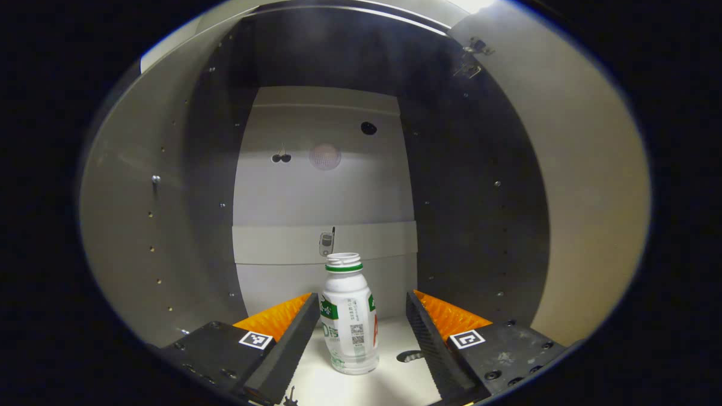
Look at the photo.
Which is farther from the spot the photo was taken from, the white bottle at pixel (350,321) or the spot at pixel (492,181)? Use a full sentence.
Of the pair the white bottle at pixel (350,321) and the spot at pixel (492,181), the one farther out is the spot at pixel (492,181).
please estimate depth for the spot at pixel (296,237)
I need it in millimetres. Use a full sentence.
From where the picture was taken, the spot at pixel (296,237) is about 314 mm away.
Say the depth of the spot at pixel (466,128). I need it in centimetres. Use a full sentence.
Looking through the camera, the spot at pixel (466,128) is about 23.4 cm away.
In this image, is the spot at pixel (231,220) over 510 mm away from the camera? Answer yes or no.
no
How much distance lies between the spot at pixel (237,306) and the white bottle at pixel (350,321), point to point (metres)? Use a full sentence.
The vector from the spot at pixel (237,306) to the white bottle at pixel (350,321) has a length of 0.206 m.
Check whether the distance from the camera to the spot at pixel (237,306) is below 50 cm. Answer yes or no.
yes
